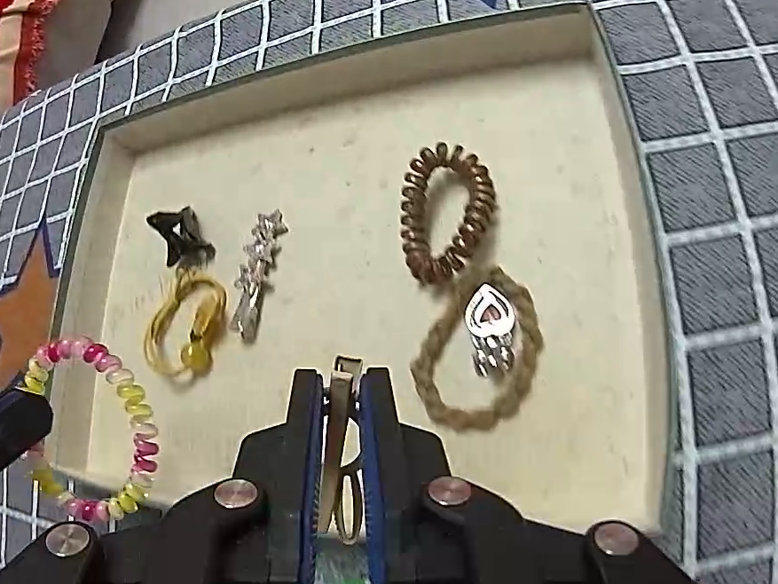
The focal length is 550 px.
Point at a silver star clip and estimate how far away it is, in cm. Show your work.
Position in the image: (254, 284)
Edge pixels: (238, 334), (273, 211)
Apparent size = sqrt((273 - 238)^2 + (334 - 211)^2) = 128 px
True size: about 6.1 cm
Depth = focal length * true size / apparent size = 550 * 6.1 / 128 = 26.2 cm
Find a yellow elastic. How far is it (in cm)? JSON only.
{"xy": [187, 328], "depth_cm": 26.6}
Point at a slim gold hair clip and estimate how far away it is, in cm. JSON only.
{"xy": [342, 444], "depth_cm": 12.4}
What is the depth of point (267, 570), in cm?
6.7
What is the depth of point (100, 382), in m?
0.286
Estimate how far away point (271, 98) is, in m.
0.281
